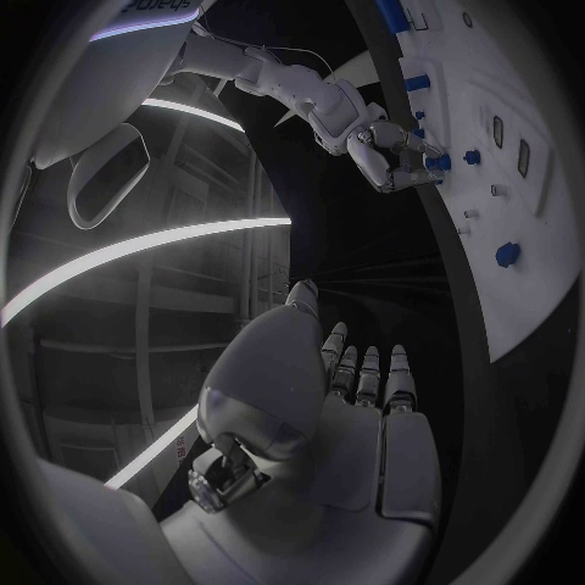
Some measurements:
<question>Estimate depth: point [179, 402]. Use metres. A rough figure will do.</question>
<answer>1.95 m</answer>
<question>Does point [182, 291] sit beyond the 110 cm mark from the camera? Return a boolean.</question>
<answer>true</answer>
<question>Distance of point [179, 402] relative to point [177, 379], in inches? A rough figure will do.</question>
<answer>12 in</answer>
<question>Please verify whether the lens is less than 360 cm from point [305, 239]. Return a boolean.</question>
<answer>true</answer>
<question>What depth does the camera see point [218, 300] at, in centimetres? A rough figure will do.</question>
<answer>228 cm</answer>
